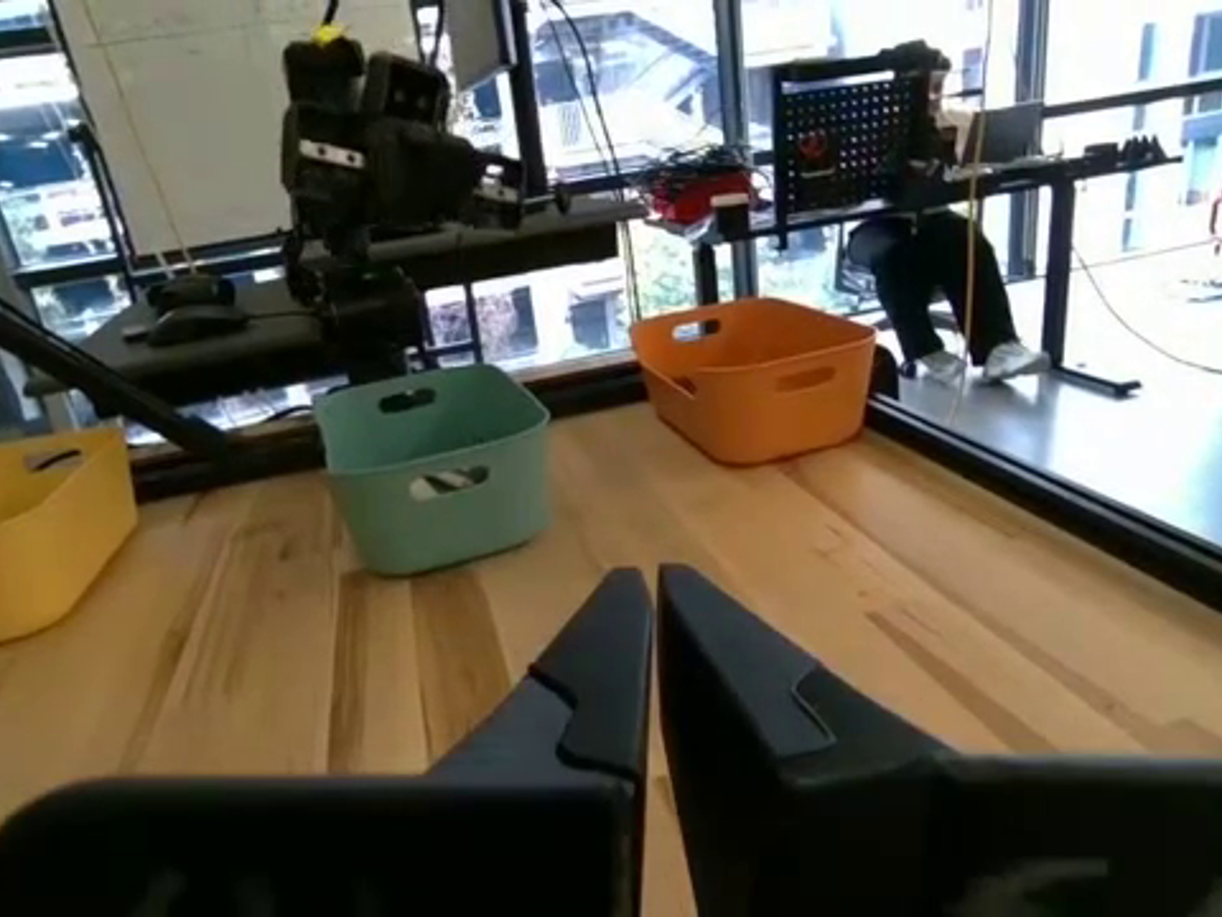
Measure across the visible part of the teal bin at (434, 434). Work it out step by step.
True size ≈ 13.0 cm
Edges: (332, 491), (543, 445)
Size in the image = √((543 − 332)² + (491 − 445)²) = 216 px
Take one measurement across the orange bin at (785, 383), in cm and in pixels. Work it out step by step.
True size ≈ 18.0 cm
Edges: (653, 402), (872, 354)
Size in the image = √((872 − 653)² + (402 − 354)²) = 224 px
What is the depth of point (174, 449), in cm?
75.4
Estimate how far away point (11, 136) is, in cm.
310.9
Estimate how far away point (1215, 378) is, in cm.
279.9
